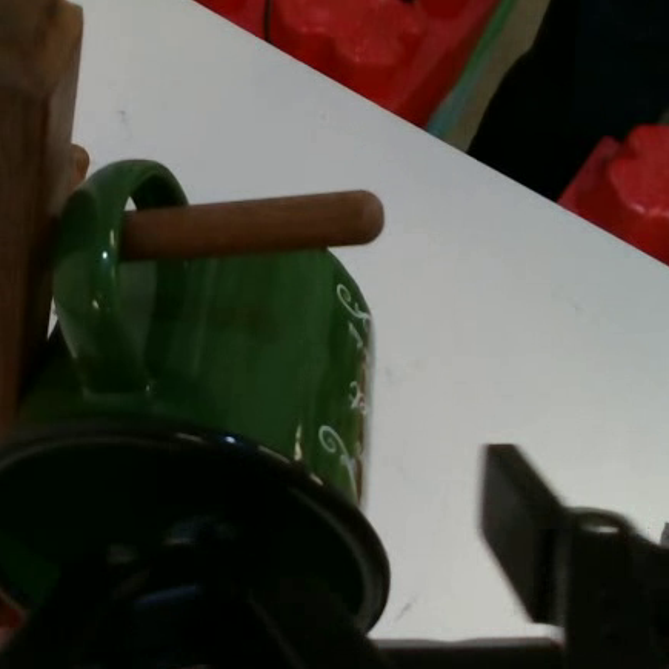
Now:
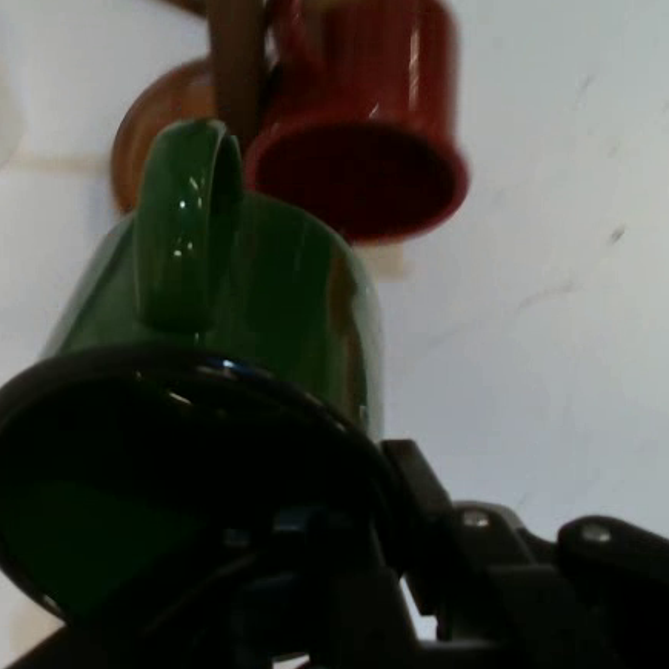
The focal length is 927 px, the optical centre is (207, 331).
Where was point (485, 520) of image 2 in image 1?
on the gripper
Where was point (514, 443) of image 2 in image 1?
out of view
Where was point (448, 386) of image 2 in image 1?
out of view
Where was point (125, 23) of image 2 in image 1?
out of view
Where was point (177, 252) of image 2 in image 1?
moved
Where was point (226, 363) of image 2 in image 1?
moved
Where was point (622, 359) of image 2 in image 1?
out of view
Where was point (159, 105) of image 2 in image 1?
out of view
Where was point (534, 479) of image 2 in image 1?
out of view
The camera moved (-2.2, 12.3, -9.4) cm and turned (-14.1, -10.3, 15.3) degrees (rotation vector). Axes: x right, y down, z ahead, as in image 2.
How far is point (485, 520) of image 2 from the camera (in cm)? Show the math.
Match in image 1: it moves with the camera, so can't triangulate
Estimated depth ~ 13.8 cm
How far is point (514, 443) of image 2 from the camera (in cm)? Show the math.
Match in image 1: out of view, so can't triangulate
Estimated depth ~ 45.3 cm
